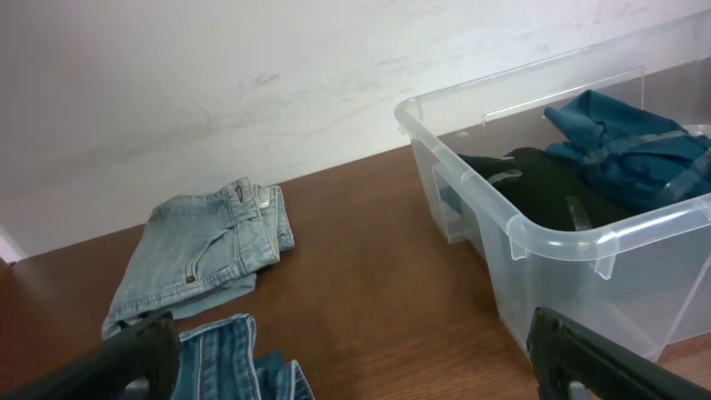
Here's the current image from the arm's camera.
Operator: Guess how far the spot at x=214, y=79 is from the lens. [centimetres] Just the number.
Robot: 54.9
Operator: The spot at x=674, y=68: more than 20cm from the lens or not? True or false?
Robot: True
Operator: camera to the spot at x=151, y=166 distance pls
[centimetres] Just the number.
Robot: 59.5
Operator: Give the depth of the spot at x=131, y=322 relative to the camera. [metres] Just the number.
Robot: 0.362
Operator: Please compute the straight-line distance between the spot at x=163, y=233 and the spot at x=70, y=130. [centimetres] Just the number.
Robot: 24.8
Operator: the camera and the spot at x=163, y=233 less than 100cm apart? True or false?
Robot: True
